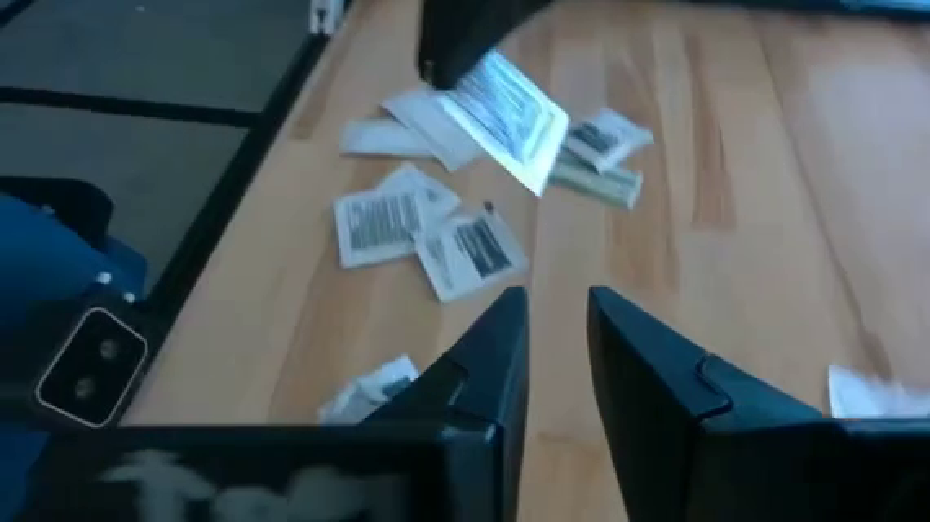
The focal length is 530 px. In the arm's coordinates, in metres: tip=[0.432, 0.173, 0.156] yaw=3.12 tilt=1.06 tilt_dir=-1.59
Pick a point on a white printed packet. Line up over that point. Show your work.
White printed packet: pixel (508, 115)
Spot straight below the gripper: (544, 506)
Gap right in the image ≈ -0.014 m
Gap up in the image ≈ 0.073 m
Image right, in the arm's axes = (cos(yaw), sin(yaw)) = (cos(3.12), sin(3.12)) = (-1.000, 0.022)
Image up, in the arm's axes = (-sin(yaw), cos(yaw)) = (-0.022, -1.000)
Move = gap right × image right + gap up × image up = -0.014 × (-1.000, 0.022) + 0.073 × (-0.022, -1.000) = (0.012, -0.073) m
New position = tip + move = (0.432, 0.173) + (0.012, -0.073) = (0.444, 0.100) m
Distance to move = √(0.012² + (-0.073)²) = 0.074 m
Lined up already (within 0.02 m)? 0.074 ≥ 0.02, so no
